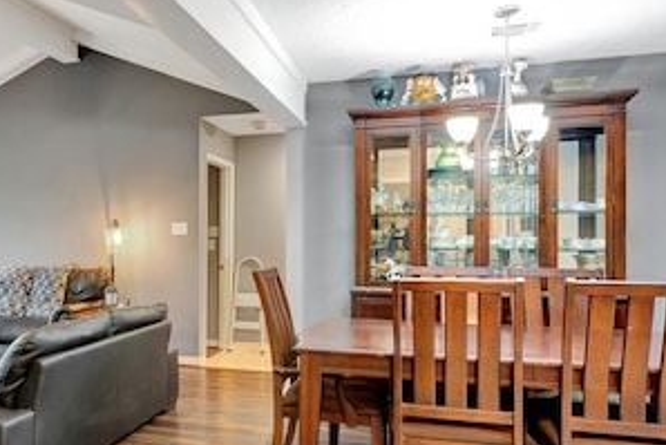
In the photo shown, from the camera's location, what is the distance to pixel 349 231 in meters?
5.13

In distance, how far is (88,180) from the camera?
6.13 metres

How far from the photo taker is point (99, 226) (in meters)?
6.13

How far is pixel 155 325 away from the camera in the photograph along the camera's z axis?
3.96 m

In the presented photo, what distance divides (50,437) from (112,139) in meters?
4.02

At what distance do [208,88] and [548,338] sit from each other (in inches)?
151

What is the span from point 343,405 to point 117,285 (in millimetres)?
3916

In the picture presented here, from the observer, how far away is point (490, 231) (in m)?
4.76

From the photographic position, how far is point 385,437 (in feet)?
9.76

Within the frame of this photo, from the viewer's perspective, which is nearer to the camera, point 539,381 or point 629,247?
point 539,381

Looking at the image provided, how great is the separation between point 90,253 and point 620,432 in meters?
5.10

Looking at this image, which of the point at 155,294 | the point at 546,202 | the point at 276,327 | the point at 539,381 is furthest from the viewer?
the point at 155,294

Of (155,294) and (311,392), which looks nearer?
(311,392)

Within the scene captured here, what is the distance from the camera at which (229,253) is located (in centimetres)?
687

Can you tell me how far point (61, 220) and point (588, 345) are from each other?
5320 mm

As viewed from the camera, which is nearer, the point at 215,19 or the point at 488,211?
the point at 215,19

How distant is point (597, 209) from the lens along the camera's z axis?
4.74 m

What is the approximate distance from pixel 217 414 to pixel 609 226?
2934 millimetres

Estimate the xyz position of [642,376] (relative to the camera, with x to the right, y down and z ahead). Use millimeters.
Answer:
(1068, 560, 2567)

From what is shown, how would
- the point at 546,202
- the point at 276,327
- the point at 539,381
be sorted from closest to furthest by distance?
1. the point at 539,381
2. the point at 276,327
3. the point at 546,202

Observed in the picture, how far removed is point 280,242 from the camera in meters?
7.04

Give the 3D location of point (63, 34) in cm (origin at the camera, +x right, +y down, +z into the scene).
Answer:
(-269, -188, 560)

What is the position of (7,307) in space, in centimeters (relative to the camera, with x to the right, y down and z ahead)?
(-313, 83, 532)
